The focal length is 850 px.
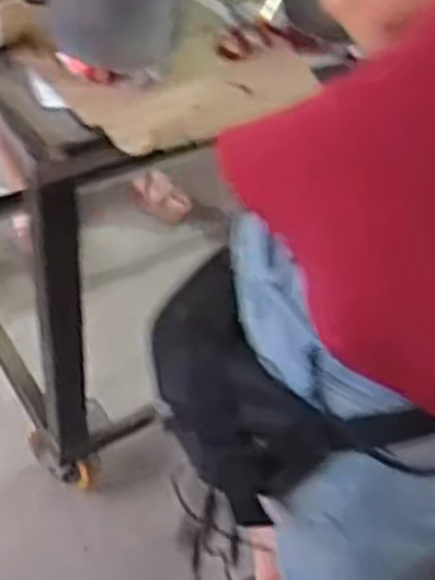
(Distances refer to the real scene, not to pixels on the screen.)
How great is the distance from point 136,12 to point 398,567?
2.198 feet

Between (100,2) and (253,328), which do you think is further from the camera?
(100,2)

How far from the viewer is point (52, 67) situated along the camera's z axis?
1.050 meters

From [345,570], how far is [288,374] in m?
0.209

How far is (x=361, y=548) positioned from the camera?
2.341 ft

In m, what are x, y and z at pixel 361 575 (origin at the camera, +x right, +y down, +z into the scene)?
(0.125, 0.249, 0.736)

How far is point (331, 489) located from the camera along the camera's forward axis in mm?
686

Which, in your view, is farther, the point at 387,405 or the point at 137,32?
the point at 137,32

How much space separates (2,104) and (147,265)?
1.260 m

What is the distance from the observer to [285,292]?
0.673m

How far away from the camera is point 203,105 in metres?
1.058

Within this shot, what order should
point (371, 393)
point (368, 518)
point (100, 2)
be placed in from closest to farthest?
point (371, 393) → point (368, 518) → point (100, 2)

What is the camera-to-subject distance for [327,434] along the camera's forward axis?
64.7cm

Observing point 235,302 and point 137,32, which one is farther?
point 137,32

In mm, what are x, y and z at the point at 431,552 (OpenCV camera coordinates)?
(180, 221, 708)

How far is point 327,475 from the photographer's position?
0.681m

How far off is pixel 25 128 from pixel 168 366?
15.42 inches

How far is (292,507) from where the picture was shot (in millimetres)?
719

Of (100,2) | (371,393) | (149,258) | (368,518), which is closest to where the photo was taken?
(371,393)

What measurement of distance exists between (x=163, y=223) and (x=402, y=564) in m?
1.558

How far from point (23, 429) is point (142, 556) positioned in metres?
0.333

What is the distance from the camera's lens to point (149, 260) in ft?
7.321

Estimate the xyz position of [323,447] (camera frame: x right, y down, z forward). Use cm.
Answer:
(8.3, 12.4, 66.1)
